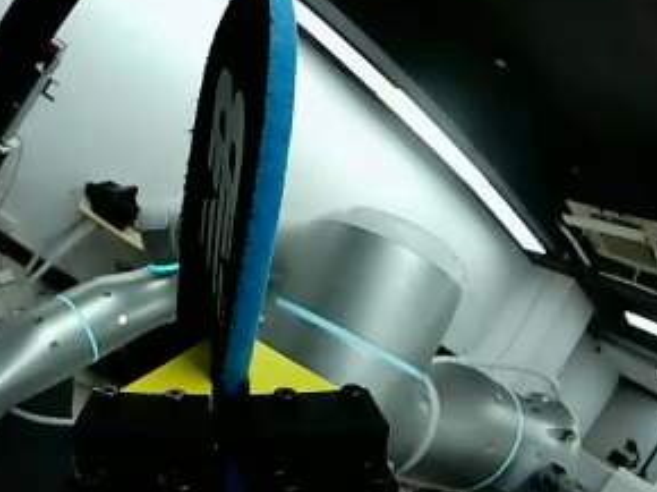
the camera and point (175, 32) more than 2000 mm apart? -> Yes.
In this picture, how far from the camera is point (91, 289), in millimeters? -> That's 549 mm.
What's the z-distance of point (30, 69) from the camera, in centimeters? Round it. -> Estimated at 194 cm.
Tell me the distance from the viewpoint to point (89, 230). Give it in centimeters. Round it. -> 250 cm, roughly.
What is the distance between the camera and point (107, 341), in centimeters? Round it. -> Its depth is about 54 cm.
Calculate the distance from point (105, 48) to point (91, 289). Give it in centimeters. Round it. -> About 266 cm.
